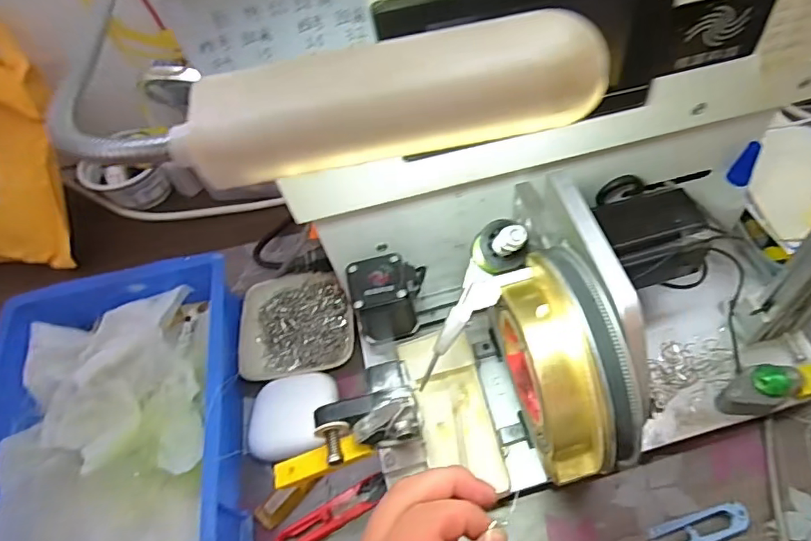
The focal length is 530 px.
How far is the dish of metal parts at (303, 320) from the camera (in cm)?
47.3
